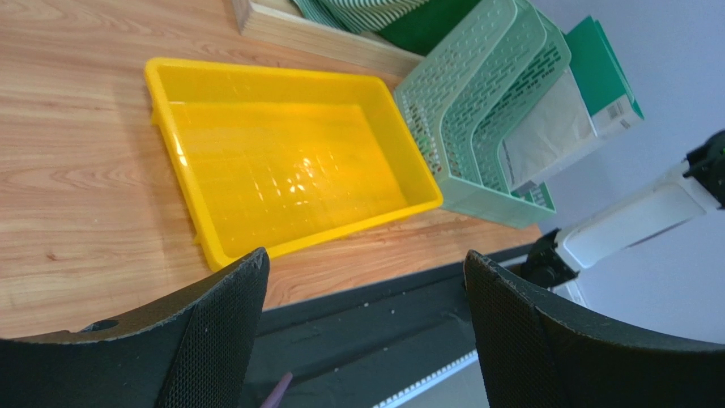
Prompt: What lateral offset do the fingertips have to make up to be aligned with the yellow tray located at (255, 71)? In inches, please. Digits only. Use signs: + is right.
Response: -5.8

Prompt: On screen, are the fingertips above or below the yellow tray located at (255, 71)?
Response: below

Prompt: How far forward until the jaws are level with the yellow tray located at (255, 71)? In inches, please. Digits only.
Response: 13.9

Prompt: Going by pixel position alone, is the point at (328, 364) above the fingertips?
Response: no

